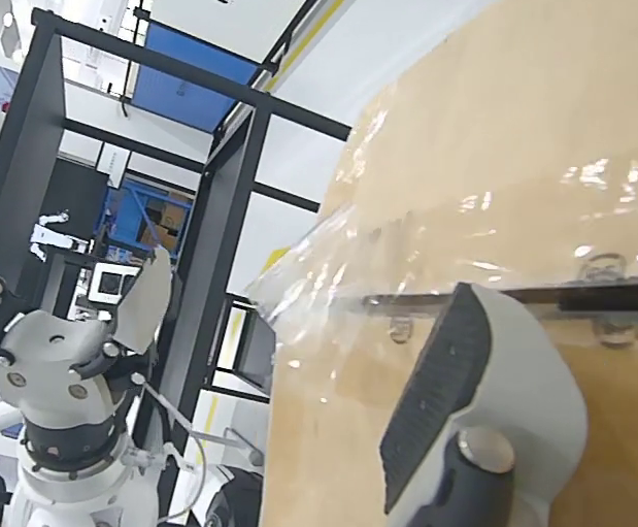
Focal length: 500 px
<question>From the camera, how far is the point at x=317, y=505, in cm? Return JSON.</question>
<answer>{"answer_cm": 16.9}</answer>
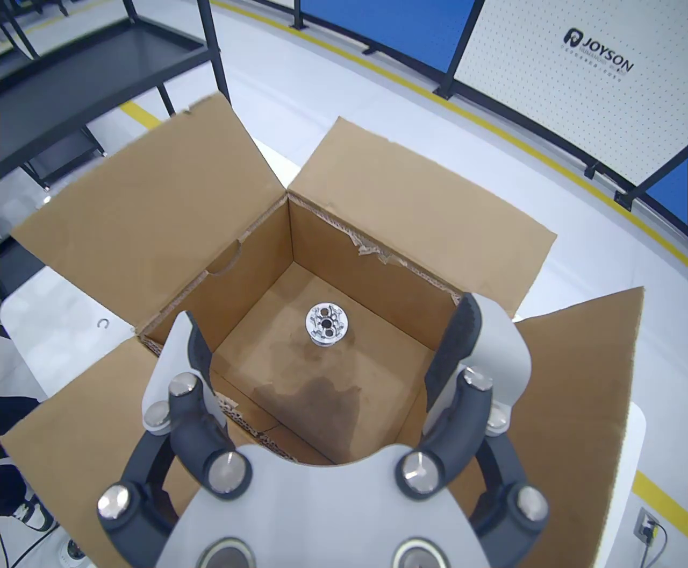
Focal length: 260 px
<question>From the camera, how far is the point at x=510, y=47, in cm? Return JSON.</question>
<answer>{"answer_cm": 152.0}</answer>
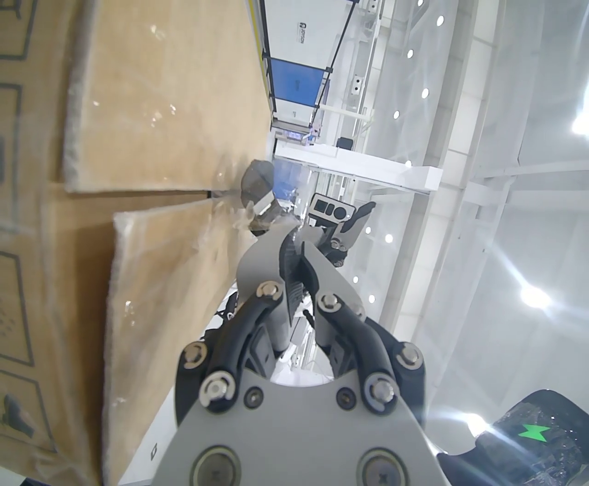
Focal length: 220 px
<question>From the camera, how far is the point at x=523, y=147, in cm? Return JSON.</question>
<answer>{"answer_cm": 527.0}</answer>
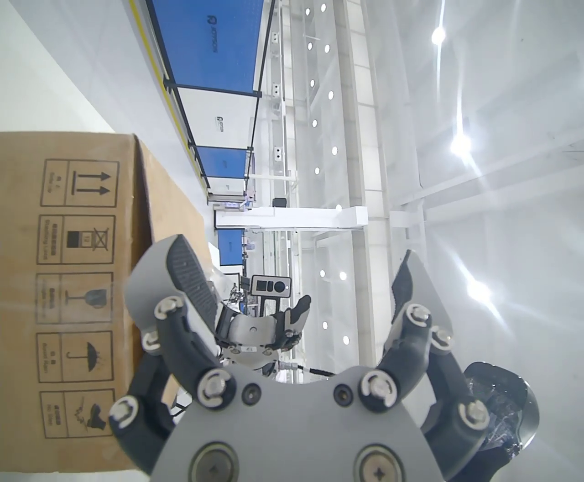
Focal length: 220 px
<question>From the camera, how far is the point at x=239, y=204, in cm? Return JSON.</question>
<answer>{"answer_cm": 753.3}</answer>
